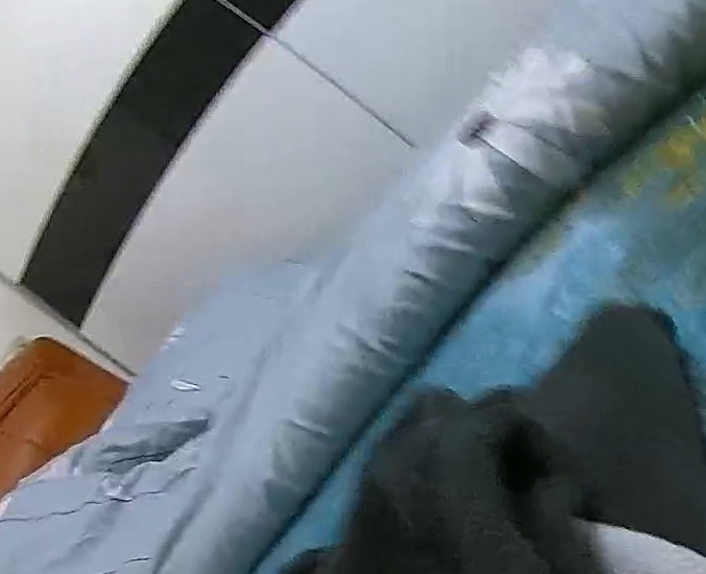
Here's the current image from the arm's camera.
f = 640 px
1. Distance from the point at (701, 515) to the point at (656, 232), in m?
Close to 0.200 m.
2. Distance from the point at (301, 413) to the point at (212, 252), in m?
Close to 1.378 m.
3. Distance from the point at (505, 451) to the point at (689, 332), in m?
Close to 0.112 m.
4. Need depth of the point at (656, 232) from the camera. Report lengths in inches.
Maybe 12.0 in.
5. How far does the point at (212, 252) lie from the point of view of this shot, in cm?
I'd say 184.4 cm.
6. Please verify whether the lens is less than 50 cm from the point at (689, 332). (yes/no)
Yes
